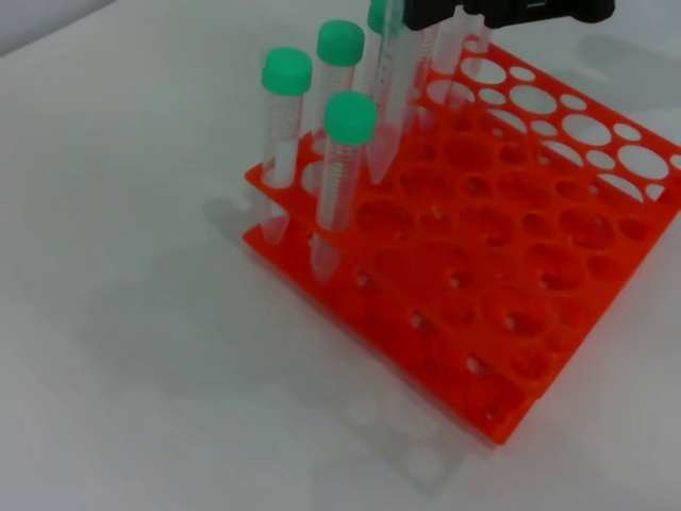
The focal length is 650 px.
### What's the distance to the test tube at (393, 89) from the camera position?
approximately 28.3 cm

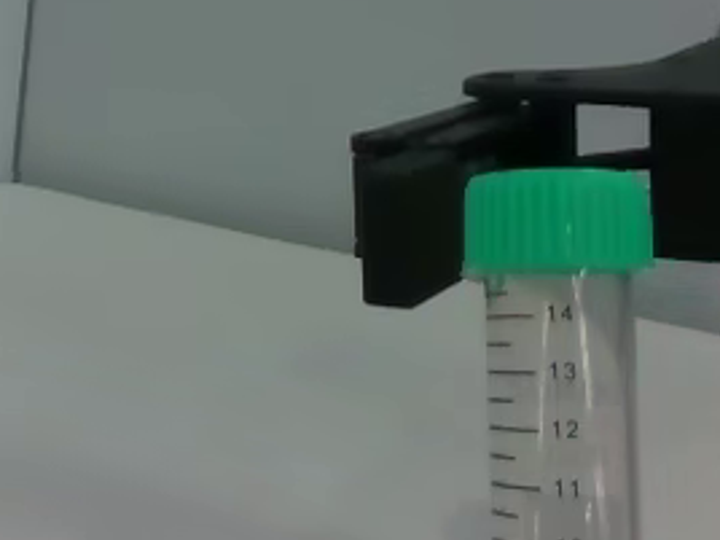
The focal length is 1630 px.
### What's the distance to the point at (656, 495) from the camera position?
approximately 67.2 cm

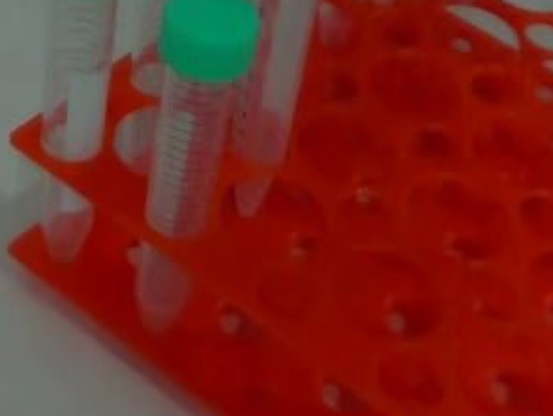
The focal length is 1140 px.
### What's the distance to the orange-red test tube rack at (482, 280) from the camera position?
approximately 30.3 cm

